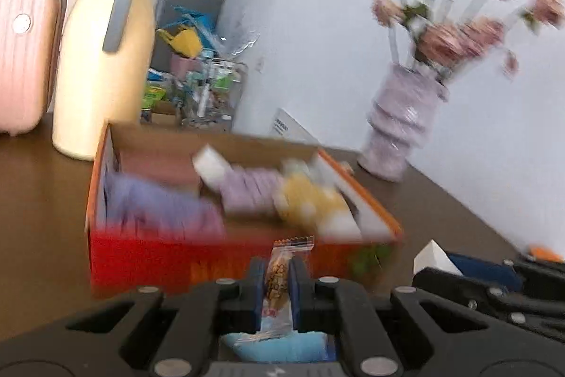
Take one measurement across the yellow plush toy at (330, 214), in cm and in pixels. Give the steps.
Actual size ≈ 10.9 cm
Edge pixels: (279, 190), (359, 228)
Size in pixels = √((359 − 279)² + (228 − 190)²) = 89 px
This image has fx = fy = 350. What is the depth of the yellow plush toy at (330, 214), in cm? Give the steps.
Distance = focal length × actual size ÷ size in pixels = 350 × 10.9 ÷ 89 = 42.9 cm
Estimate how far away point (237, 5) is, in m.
2.501
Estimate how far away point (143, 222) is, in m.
0.315
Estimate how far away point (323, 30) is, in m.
1.438
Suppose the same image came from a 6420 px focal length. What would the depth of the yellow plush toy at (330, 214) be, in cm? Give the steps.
Distance = focal length × actual size ÷ size in pixels = 6420 × 10.9 ÷ 89 = 786.3 cm
